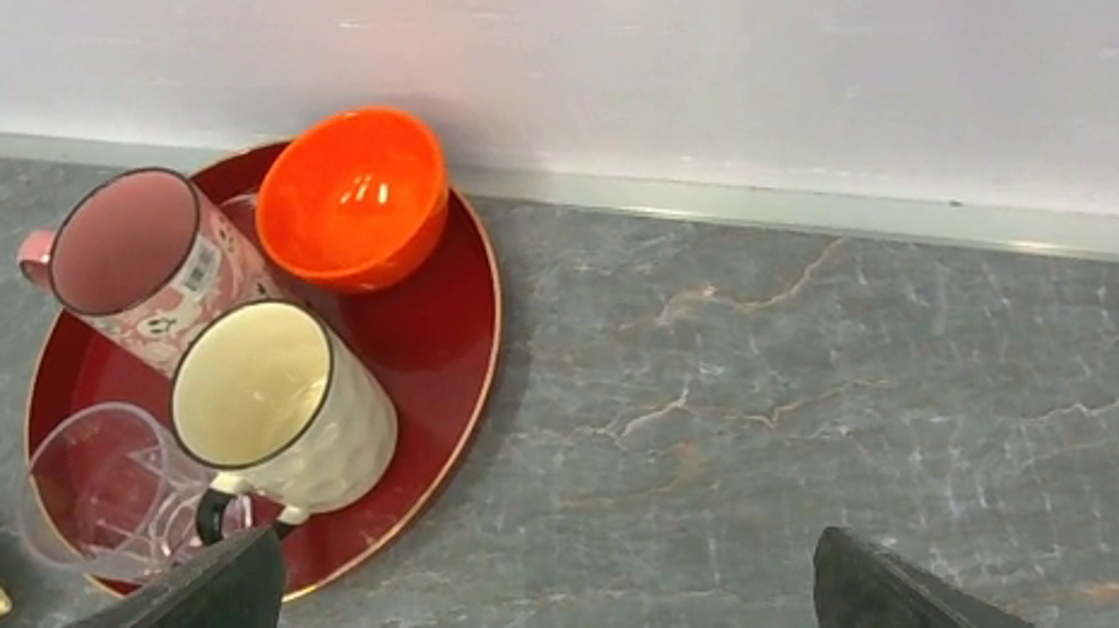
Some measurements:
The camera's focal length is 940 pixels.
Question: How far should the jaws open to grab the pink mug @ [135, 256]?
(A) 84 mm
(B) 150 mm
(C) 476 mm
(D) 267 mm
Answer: A

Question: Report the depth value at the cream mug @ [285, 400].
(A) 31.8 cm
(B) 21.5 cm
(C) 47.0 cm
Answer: C

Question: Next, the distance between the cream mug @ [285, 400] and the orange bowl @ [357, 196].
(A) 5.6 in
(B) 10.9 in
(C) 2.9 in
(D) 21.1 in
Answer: A

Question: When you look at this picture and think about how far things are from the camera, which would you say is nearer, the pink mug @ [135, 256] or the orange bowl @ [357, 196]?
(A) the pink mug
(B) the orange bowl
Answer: A

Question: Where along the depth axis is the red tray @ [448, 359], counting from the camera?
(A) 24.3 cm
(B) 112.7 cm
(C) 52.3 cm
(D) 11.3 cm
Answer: C

